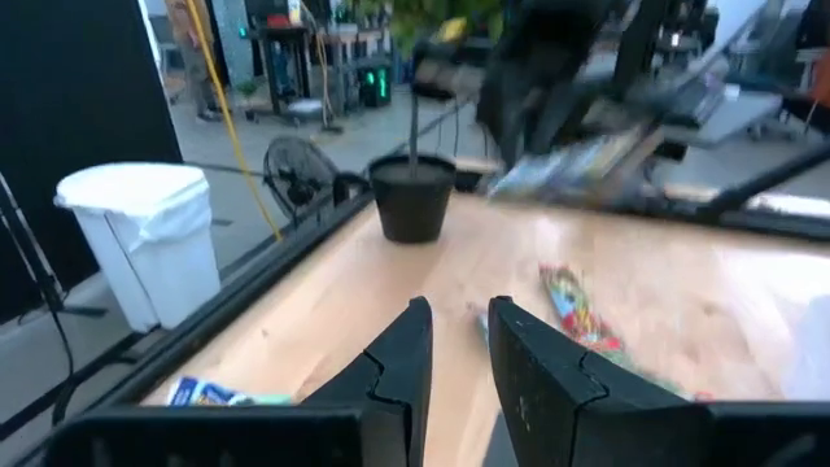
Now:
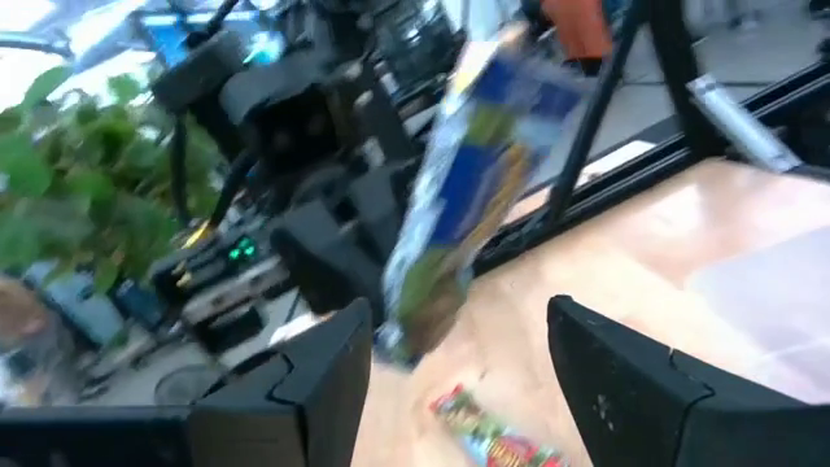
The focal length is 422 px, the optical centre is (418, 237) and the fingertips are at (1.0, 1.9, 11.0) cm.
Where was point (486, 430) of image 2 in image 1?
[578, 298]
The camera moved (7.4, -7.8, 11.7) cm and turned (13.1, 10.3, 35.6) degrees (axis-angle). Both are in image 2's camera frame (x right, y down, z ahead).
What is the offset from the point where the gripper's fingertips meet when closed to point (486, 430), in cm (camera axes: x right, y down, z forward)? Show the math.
In image 1: (578, 298)
Lens distortion: small
Without the rotation = (578, 298) rotated by (-13.1, -10.3, -35.6) degrees = (538, 306)
Shift in y = 306 - 430 = -124 px
Pixels from centre = 306 - 237 = 69 px
Depth = (focal length × move down - pixels from centre × move ahead) / shift = (422 × (-7.8) - 69 × 11.7) / (-124) = (-3291.6 - 807.3) / (-124) = -4098.9 / (-124) = 33.1 cm
Right of the camera = (x - centre x) × depth / focal length = (486 - 418) × 33.1 / 422 = 5.3 cm
Down from the camera = (y - centre y) × depth / focal length = (430 - 237) × 33.1 / 422 = 15.1 cm
From the fingertips = (right, down, depth) - fingertips = (5.3, 15.1, 33.1) - (1.0, 1.9, 11.0) = (4.3, 13.2, 22.1) cm
Between the fingers? no
